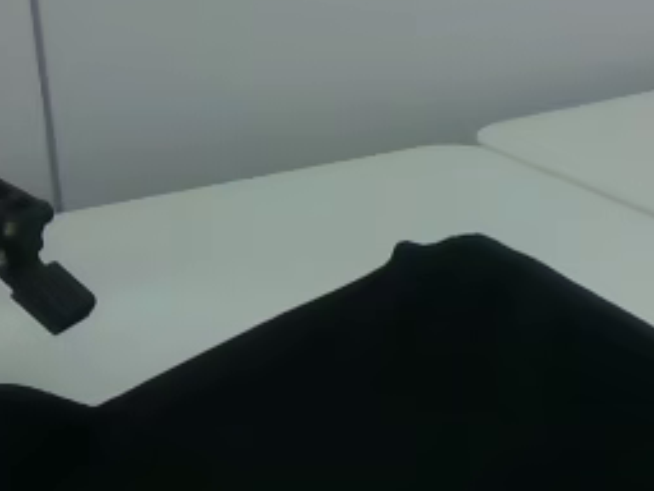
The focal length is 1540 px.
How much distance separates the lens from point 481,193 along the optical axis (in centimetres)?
74.3

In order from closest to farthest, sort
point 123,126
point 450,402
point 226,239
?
point 450,402 → point 226,239 → point 123,126

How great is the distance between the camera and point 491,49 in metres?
0.89

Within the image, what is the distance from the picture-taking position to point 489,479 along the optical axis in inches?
18.12

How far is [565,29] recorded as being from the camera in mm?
906

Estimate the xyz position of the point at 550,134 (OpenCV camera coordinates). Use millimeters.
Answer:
(120, -60, 837)

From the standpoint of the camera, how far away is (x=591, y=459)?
0.47 m

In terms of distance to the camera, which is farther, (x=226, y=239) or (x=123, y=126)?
(x=123, y=126)

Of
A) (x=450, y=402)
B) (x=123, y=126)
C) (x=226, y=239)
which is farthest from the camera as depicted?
(x=123, y=126)

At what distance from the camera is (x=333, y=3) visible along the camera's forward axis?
0.84 meters

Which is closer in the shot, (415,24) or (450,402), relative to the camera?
(450,402)

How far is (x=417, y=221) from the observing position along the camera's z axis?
0.71 meters

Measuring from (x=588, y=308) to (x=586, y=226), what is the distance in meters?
0.11

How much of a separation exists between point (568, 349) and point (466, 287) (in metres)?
0.07

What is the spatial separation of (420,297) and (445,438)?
0.387 feet

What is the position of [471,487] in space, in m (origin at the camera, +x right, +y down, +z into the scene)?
(0.042, 0.071, 0.455)

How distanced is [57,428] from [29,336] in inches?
4.59

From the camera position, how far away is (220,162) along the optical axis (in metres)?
0.84

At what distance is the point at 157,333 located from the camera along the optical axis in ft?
1.94

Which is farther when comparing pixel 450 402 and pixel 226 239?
pixel 226 239

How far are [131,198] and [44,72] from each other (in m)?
0.08

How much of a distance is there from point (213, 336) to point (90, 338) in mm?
48

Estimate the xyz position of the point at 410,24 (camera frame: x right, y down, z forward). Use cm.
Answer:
(4.6, -12.4, 86.5)
